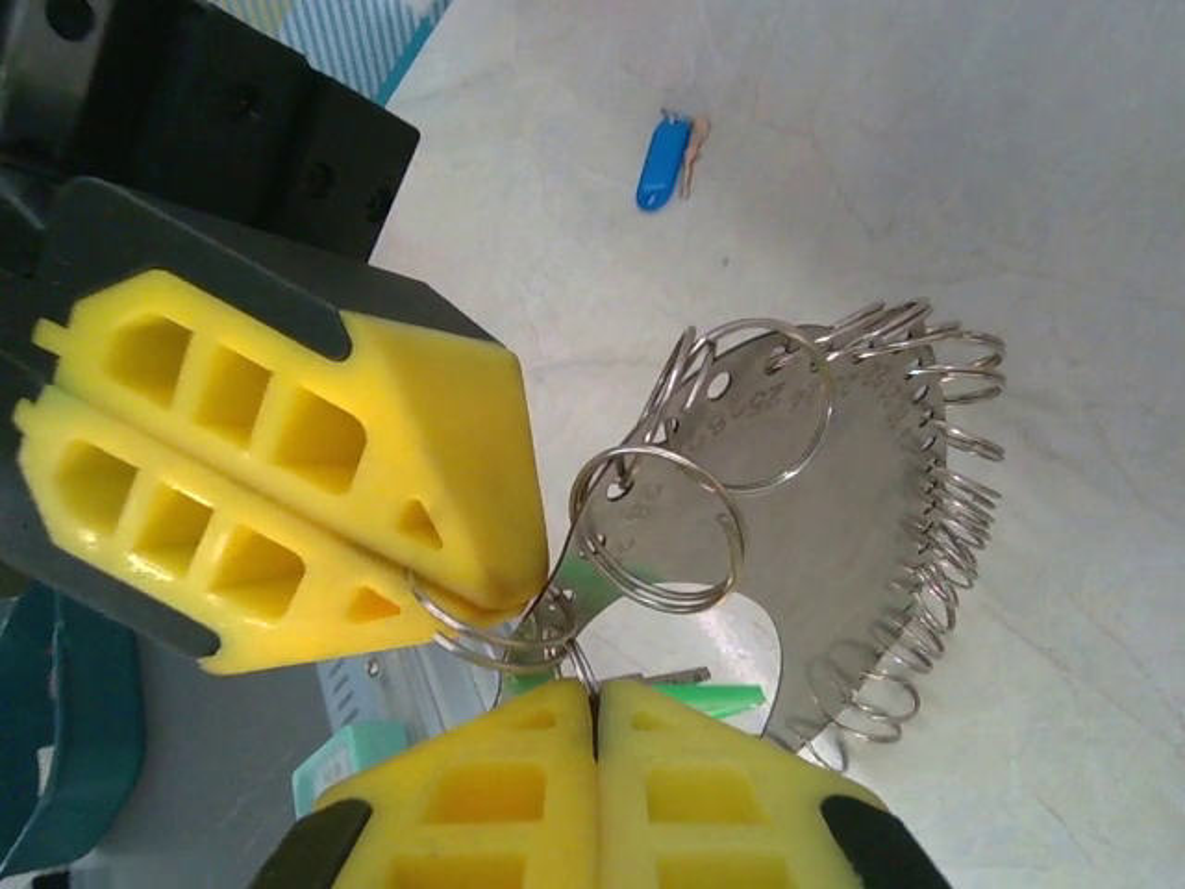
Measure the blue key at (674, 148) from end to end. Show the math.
Real span ≈ 4.6 cm
Endpoints: (656, 209), (685, 115)
Span in pixels = √((685 − 656)² + (209 − 115)²) = 98 px
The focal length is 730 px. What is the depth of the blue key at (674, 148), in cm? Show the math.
Distance = focal length × real span ÷ span in pixels = 730 × 4.6 ÷ 98 = 34.3 cm
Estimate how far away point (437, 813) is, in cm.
6.6
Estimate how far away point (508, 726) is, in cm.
7.7
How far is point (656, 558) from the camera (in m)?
0.120
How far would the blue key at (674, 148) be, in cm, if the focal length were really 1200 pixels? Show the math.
Distance = focal length × real span ÷ span in pixels = 1200 × 4.6 ÷ 98 = 56.3 cm
